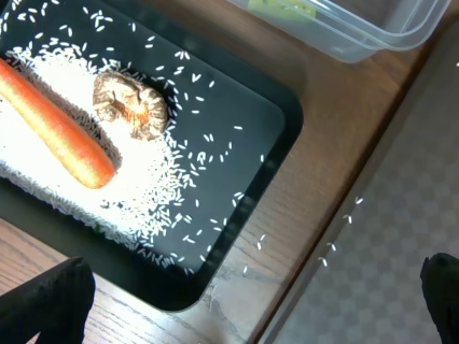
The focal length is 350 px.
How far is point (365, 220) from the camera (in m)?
0.291
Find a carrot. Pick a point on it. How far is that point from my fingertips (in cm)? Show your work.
Where the fingertips would meet: at (255, 274), depth ≈ 9.5 cm
Carrot: at (78, 152), depth ≈ 26.1 cm
Ahead = object depth − fingertip depth = 26.1 − 9.5 = 16.6 cm
Right of the fingertips ≈ -13.5 cm
Down from the fingertips ≈ -3.3 cm
Distance = √(ahead² + right² + down²) = √(16.6² + (-13.5)² + (-3.3)²) = 21.6 cm
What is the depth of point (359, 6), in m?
0.288
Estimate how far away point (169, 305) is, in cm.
25.8
